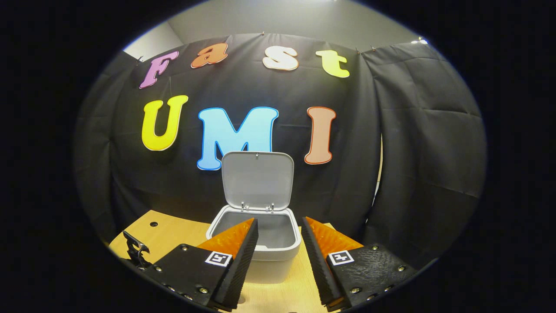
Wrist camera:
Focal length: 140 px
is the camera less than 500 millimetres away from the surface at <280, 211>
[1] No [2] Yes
2
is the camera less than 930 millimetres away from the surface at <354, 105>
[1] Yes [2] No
1
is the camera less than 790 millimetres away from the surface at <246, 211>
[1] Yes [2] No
1
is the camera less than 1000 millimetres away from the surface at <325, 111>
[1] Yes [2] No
1
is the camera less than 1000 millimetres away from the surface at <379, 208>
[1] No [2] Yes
2
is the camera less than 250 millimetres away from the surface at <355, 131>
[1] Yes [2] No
2
